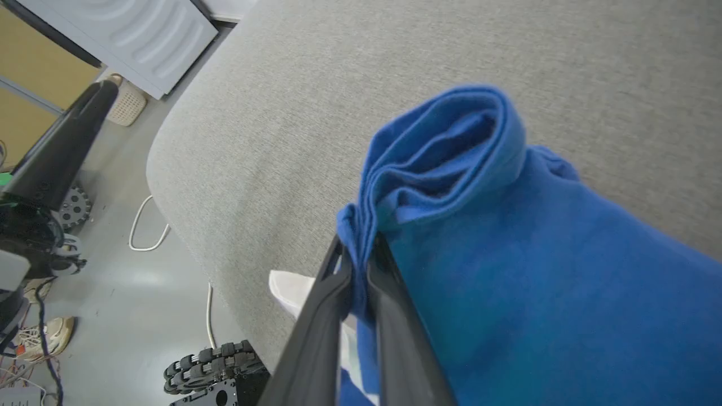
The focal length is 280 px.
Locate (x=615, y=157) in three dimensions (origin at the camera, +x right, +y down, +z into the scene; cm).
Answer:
(13.4, -2.3, 14.0)

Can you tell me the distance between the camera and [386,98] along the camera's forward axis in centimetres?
22.0

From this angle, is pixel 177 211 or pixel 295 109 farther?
pixel 177 211

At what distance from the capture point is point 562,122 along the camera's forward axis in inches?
6.22

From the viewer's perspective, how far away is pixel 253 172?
0.865ft

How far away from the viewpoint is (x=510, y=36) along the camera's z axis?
198 millimetres

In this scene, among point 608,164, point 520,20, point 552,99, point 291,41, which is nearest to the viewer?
point 608,164

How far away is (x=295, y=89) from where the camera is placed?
0.27 metres

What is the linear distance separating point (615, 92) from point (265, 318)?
0.919ft

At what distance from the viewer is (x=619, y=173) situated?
5.38 inches

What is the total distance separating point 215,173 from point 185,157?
8.1cm

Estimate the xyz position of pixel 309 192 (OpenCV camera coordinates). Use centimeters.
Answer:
(-3.9, -0.7, 22.4)

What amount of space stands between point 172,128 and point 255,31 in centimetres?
17.7

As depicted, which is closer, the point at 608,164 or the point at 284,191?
the point at 608,164

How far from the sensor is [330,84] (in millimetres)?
255

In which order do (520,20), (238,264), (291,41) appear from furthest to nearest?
(291,41) → (238,264) → (520,20)

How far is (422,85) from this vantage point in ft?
0.69

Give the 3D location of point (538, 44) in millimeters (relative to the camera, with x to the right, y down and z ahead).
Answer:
(124, -108, 186)

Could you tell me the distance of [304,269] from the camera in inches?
8.23

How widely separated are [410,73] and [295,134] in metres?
0.11

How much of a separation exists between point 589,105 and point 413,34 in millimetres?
149

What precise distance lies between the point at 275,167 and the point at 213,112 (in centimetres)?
15.6
